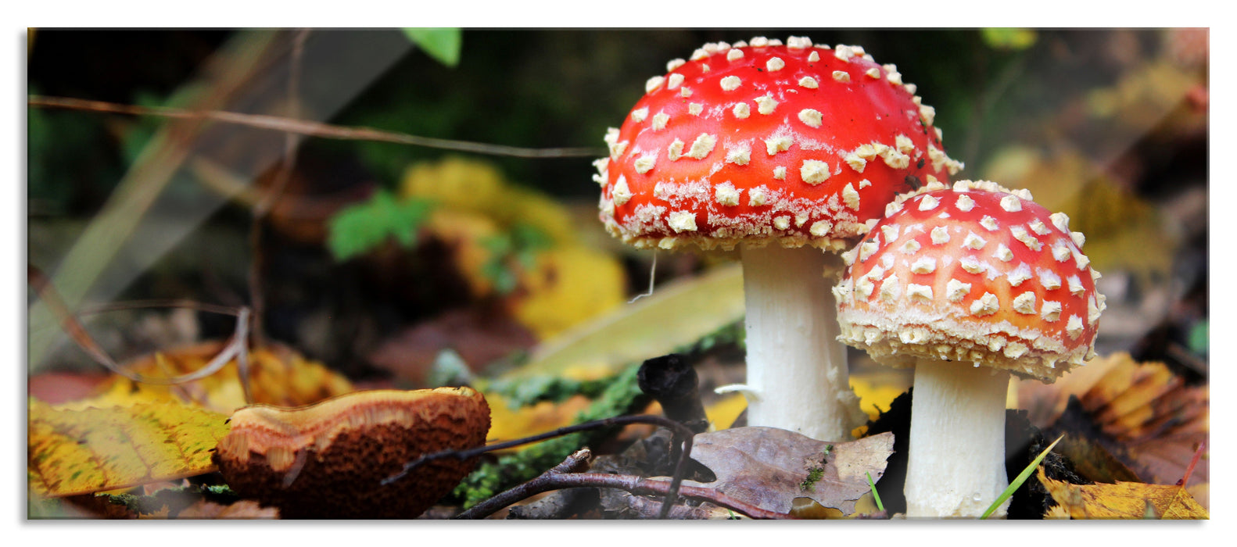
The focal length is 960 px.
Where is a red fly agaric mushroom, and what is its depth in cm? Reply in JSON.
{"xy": [772, 193], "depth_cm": 21.6}
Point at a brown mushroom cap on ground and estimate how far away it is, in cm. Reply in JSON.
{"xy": [353, 452], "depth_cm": 20.0}
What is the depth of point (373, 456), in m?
0.203
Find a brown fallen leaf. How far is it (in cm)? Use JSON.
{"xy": [790, 466], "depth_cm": 23.2}
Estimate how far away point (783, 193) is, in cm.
21.6
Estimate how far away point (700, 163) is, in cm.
22.0
